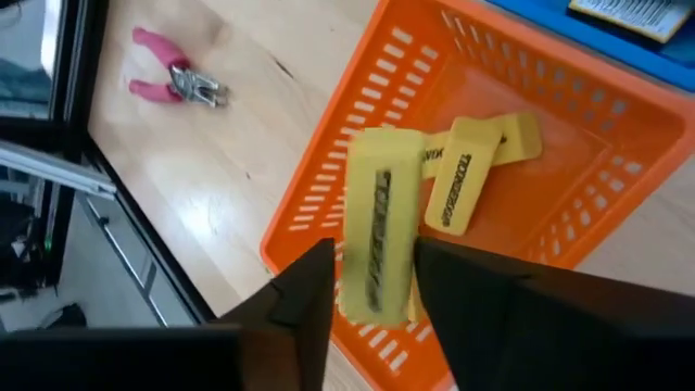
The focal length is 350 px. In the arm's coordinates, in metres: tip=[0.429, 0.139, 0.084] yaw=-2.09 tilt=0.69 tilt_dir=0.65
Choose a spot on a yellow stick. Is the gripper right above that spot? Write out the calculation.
Yellow stick: at (379, 239)
Where the gripper would land: (380, 253)
Offset right in the image: about 0.003 m
Offset up in the image: about 0.006 m
Image right, in the arm's axes = (cos(yaw), sin(yaw)) = (cos(-2.09), sin(-2.09)) = (-0.496, -0.868)
Image up, in the arm's axes = (-sin(yaw), cos(yaw)) = (0.868, -0.496)
Move = offset right * image right + offset up * image up = 0.003 * (-0.496, -0.868) + 0.006 * (0.868, -0.496) = (0.004, -0.006) m
Goal = tip + move = (0.429, 0.139) + (0.004, -0.006) = (0.433, 0.133) m
Length of the move = sqrt(0.004^2 + (-0.006)^2) = 0.007 m
Lined up (within 0.02 m)? 0.007 < 0.02, so yes
